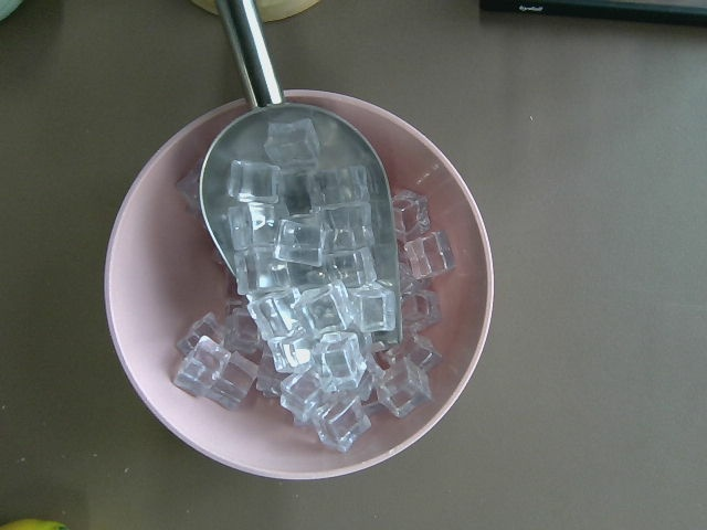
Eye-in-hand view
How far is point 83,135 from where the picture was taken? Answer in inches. 14.2
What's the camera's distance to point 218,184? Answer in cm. 26.5
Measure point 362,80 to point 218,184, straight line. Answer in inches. 5.9
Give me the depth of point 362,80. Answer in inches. 14.2
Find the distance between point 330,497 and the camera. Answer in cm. 35.8
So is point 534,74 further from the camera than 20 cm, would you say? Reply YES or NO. YES
